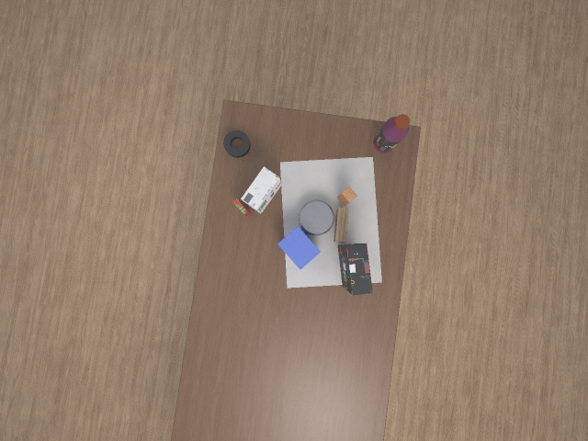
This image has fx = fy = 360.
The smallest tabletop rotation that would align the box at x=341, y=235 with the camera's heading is 3 degrees.
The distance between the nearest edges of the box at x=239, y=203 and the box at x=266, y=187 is 8 millimetres.
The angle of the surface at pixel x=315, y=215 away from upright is 90 degrees.
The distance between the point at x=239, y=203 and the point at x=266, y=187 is 84 millimetres.
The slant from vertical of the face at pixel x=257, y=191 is 90 degrees.
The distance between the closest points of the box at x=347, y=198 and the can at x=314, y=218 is 31 millimetres.
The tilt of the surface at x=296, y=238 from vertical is 90 degrees.
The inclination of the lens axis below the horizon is 86 degrees.
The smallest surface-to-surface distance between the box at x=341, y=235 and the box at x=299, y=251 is 44 millimetres.
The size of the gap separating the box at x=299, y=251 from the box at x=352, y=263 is 48 millimetres.
